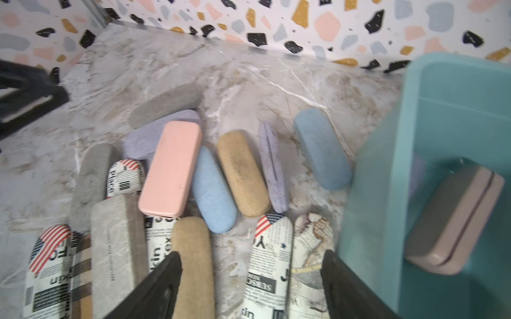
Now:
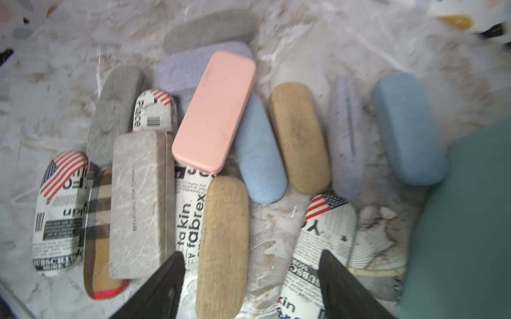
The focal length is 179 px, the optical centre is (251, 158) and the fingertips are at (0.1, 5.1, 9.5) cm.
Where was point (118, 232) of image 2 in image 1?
[99, 285]
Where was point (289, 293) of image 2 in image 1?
[248, 303]
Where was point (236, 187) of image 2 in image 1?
[195, 224]
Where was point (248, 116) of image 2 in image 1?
[200, 164]
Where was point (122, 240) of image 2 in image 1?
[103, 292]
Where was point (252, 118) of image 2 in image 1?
[203, 166]
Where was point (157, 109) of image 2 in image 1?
[127, 175]
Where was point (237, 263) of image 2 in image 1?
[203, 289]
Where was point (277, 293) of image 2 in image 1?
[242, 307]
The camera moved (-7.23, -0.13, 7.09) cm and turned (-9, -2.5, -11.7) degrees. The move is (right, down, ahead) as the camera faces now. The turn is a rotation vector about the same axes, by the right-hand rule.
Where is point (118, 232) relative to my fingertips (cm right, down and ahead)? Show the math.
Same point in image 1: (99, 285)
Lens distortion: small, but non-square pixels can throw off triangulation
Depth ≈ 21.0 cm
Right of the camera ≈ -15.6 cm
Down from the camera ≈ 8.1 cm
From the fingertips = (right, down, depth) - fingertips = (-15.6, 8.1, 21.0) - (0.1, 5.1, 9.5) = (-15.7, 3.0, 11.5) cm
Is that point where the fingertips would close? no
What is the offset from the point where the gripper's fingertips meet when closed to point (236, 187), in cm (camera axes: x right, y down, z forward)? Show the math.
Same point in image 1: (195, 224)
Lens distortion: small
With the camera's turn undone = (195, 224) rotated by (9, 2.5, 11.7) degrees = (197, 182)
Disparity in x = 197 - 236 = -39 px
Pixels from centre = 197 - 251 = -54 px
Depth = (focal length × move right - pixels from centre × move ahead) / disparity = (179 × (-7.23) - (-54) × 7.09) / (-39) = (-1294.17 - (-382.86)) / (-39) = -911.31 / (-39) = 23.4 cm
Right of the camera ≈ -2.0 cm
Down from the camera ≈ 3.5 cm
From the fingertips = (right, down, depth) - fingertips = (-2.0, 3.5, 23.4) - (0.1, 5.1, 9.5) = (-2.1, -1.6, 13.9) cm
Is that point where the fingertips would close? no
